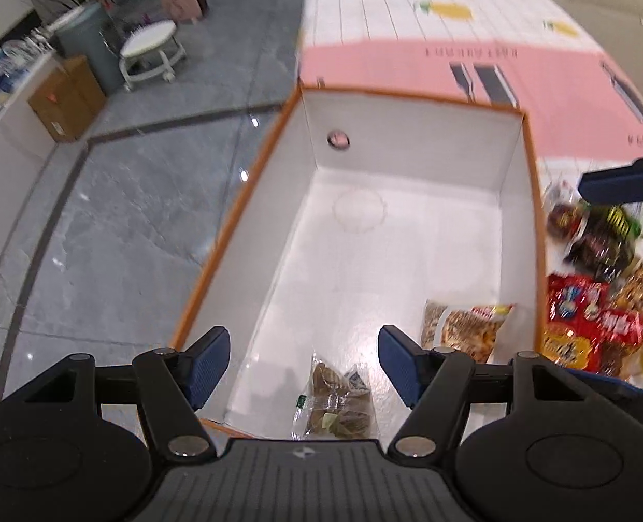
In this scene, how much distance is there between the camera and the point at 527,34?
0.553 m

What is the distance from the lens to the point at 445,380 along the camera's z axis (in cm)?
8.8

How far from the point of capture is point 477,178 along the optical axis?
368 millimetres

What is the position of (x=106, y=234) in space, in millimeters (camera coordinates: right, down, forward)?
(-604, -70, 971)

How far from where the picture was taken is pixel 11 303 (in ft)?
2.933

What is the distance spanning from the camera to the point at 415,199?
1.278ft

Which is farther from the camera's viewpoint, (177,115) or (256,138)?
(177,115)

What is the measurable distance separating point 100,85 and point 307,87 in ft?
4.785

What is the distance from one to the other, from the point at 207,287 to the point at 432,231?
22.6cm

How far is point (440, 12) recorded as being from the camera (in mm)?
616

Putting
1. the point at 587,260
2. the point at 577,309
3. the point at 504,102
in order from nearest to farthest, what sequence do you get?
the point at 577,309, the point at 587,260, the point at 504,102

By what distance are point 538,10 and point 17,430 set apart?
96.0 centimetres

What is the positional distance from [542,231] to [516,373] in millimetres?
181

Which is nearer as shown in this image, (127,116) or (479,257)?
(479,257)

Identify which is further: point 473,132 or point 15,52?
point 15,52

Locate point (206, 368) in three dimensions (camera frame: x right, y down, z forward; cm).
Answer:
(-3.4, 3.3, 11.0)

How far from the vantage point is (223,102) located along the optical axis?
1.205m

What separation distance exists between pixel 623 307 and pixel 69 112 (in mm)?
1652

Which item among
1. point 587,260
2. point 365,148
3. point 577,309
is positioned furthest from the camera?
point 365,148

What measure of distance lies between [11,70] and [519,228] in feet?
5.749

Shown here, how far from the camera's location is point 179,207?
0.982 m

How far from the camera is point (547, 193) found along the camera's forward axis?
353 millimetres

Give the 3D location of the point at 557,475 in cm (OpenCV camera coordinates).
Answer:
(3.9, 3.5, 4.7)
